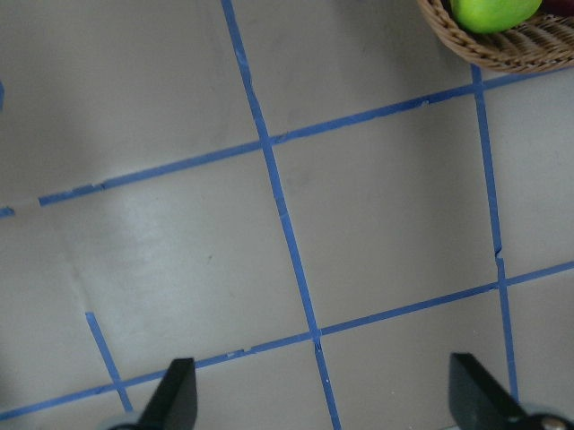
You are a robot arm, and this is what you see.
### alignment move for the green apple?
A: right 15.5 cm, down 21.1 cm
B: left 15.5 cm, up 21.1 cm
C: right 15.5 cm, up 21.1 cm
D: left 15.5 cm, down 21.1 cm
C

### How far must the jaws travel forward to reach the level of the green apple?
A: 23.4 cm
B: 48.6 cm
A

